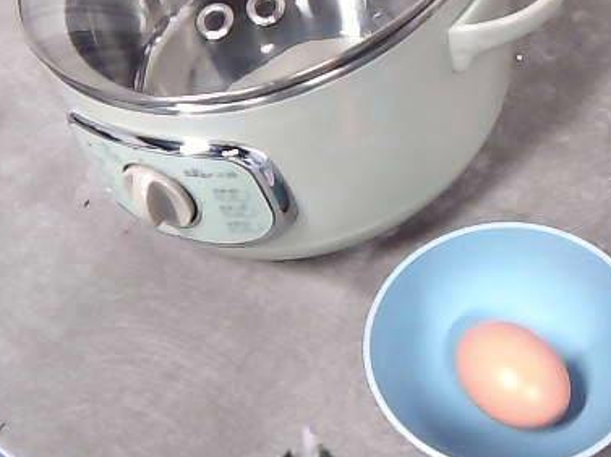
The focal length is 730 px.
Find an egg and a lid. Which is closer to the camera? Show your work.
Egg: pixel (511, 370), depth ≈ 32.6 cm
Lid: pixel (151, 25), depth ≈ 44.2 cm
Compare the depths: 32.6 < 44.2
Answer: egg
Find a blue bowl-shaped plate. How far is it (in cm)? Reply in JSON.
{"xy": [532, 276], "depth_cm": 35.2}
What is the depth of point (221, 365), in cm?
40.4
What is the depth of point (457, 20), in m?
0.316
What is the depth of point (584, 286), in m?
0.337
